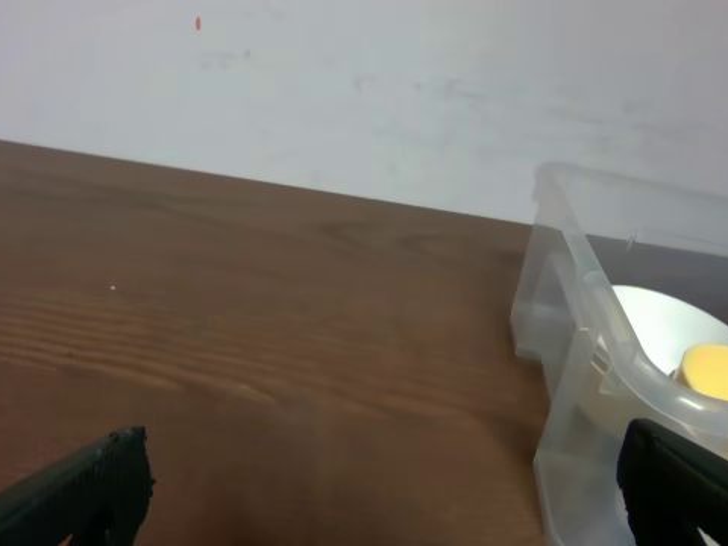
range the surface at column 3, row 455 to the container @ column 577, row 288:
31.5cm
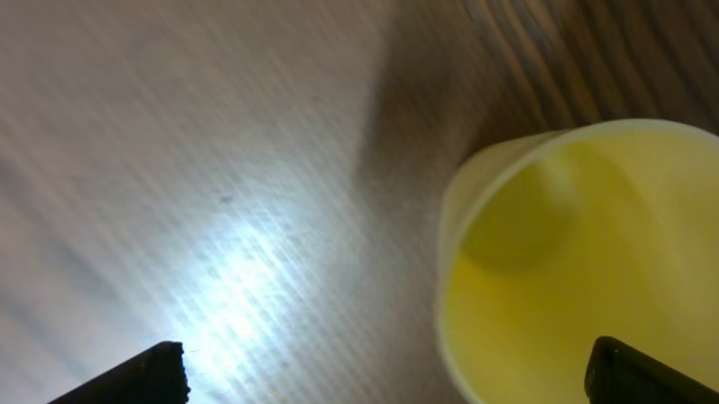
range the surface at column 404, row 43 to the surface at column 663, row 402:
14.1cm
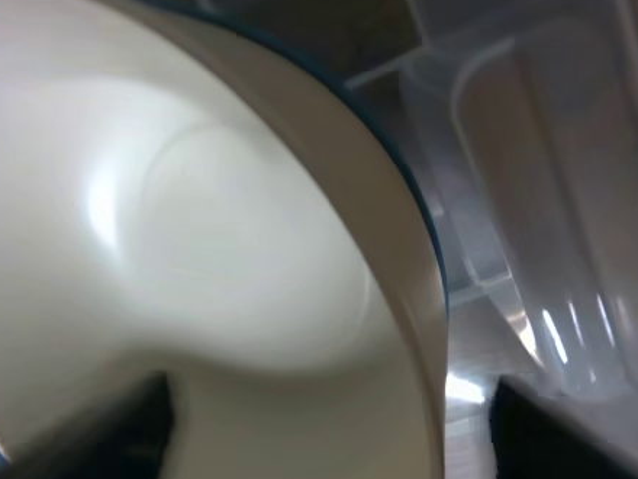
range the container wall @ column 592, row 196 to the surface at column 422, row 145:
7.3cm
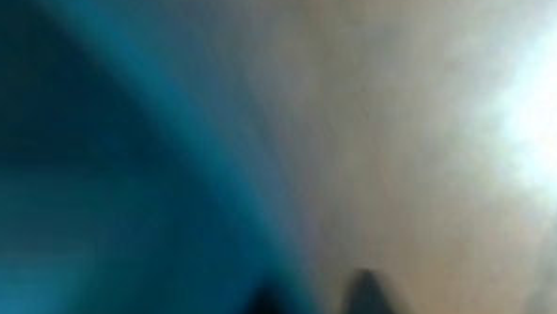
range the surface at column 140, row 57 to the surface at column 285, row 158:
3.3cm
